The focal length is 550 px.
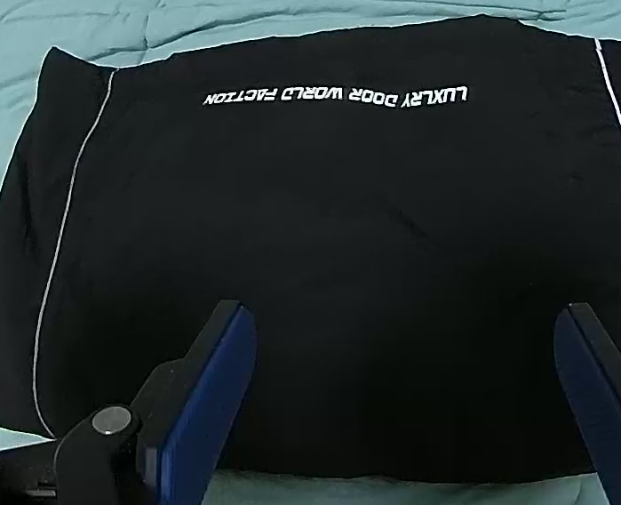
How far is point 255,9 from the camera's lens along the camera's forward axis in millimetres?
435

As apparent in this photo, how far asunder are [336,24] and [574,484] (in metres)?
0.379

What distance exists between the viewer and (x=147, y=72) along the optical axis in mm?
418

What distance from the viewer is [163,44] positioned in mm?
457

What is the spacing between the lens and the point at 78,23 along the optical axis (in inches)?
19.25

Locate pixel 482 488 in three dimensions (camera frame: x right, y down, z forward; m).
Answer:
(0.098, 0.149, 0.303)

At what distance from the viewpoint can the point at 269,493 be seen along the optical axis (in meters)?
0.336

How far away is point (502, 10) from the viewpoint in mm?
384

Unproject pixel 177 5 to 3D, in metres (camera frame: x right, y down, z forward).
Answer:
(-0.131, -0.221, 0.460)

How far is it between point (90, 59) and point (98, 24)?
4.0 cm

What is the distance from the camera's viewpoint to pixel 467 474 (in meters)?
0.290

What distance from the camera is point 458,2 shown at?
0.388 meters

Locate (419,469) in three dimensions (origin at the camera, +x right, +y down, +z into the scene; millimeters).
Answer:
(59, 129, 299)

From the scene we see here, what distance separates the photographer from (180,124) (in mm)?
396
